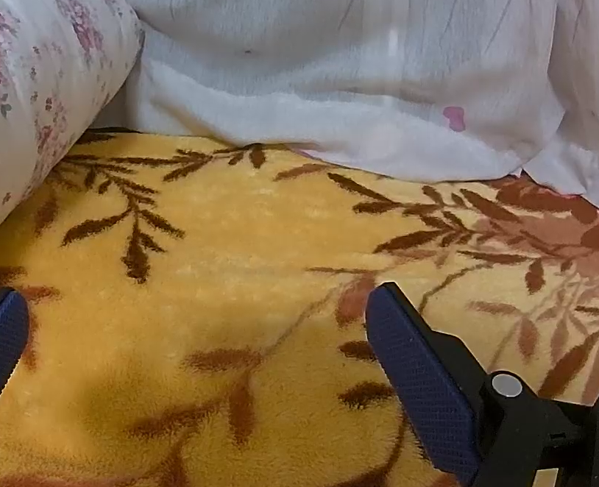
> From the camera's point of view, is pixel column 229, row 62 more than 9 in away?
yep
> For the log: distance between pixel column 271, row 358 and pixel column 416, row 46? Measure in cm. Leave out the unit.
38.3
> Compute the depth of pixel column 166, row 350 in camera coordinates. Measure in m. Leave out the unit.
0.257
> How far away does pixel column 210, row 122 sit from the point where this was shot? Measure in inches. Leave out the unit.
20.5
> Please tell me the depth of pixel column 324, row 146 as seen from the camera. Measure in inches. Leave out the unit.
20.1
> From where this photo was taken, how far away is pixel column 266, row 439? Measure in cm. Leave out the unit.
22.2
